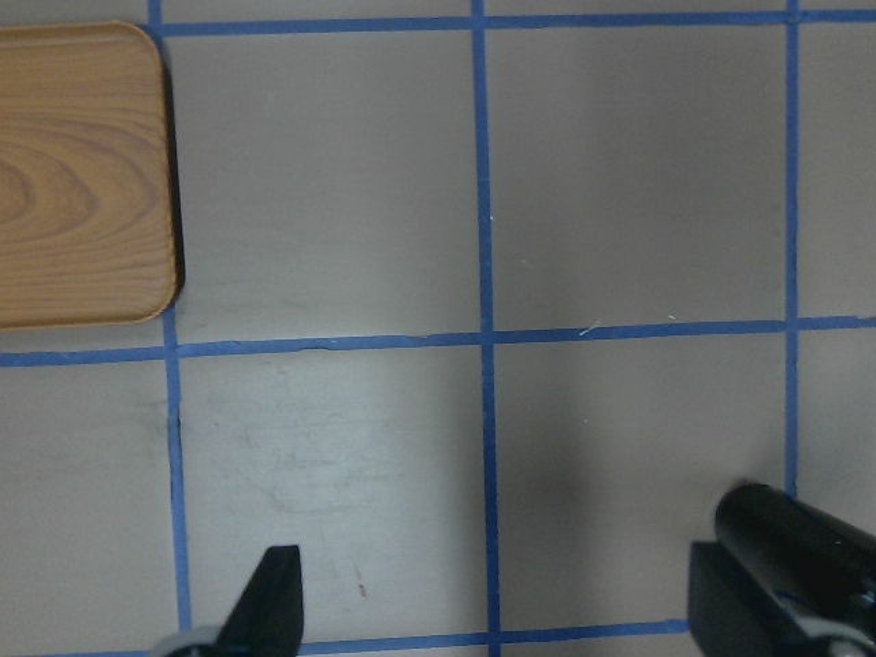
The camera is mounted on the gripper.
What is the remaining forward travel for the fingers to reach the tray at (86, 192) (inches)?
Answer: Something like 12.9 inches.
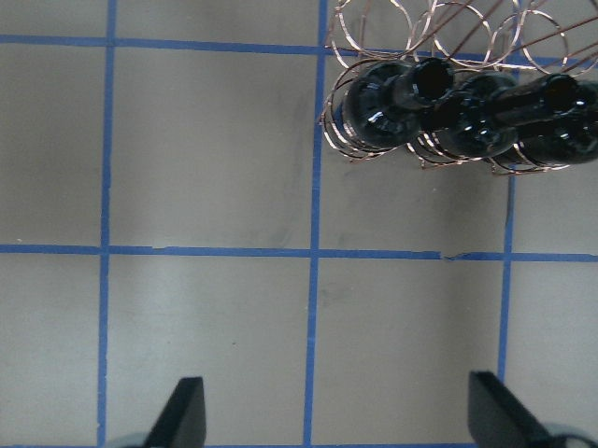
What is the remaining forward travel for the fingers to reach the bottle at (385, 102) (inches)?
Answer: Something like 7.0 inches.
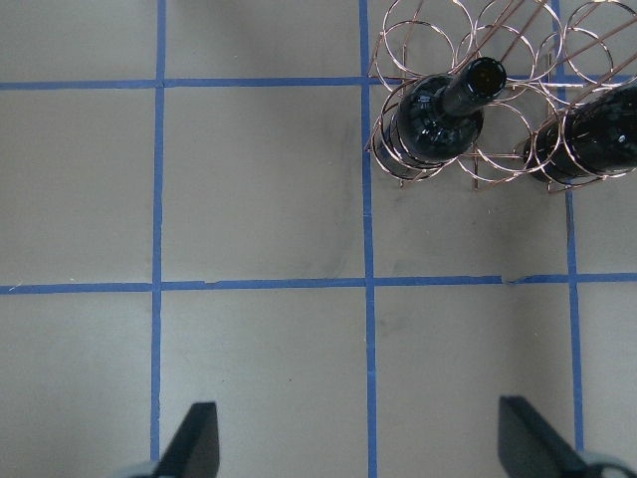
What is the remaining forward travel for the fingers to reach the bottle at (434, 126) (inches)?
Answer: Something like 8.5 inches.
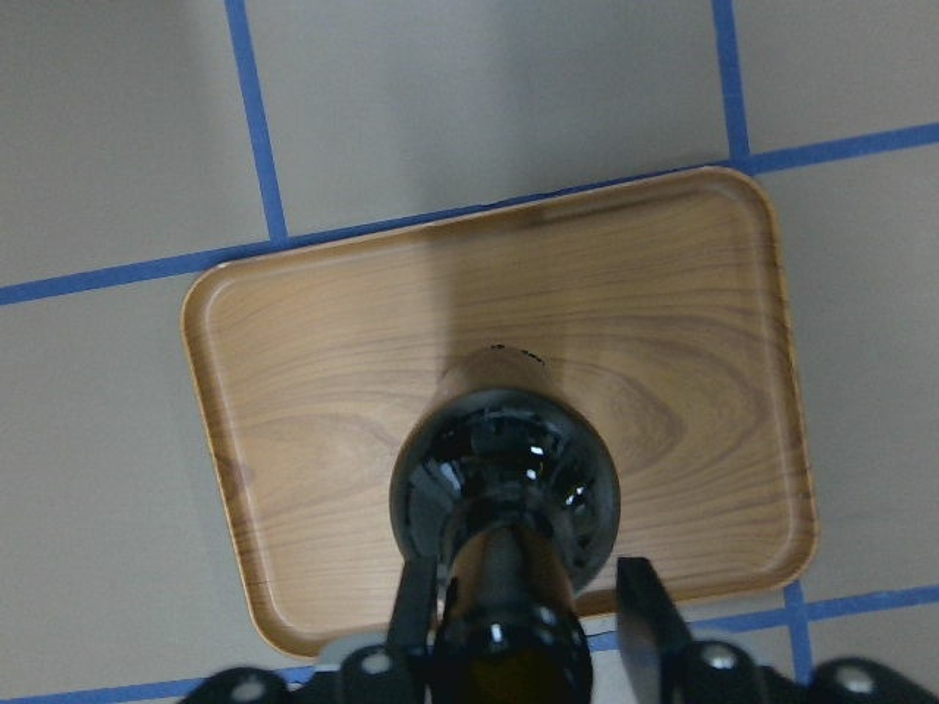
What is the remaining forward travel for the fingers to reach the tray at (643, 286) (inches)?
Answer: Something like 7.8 inches.
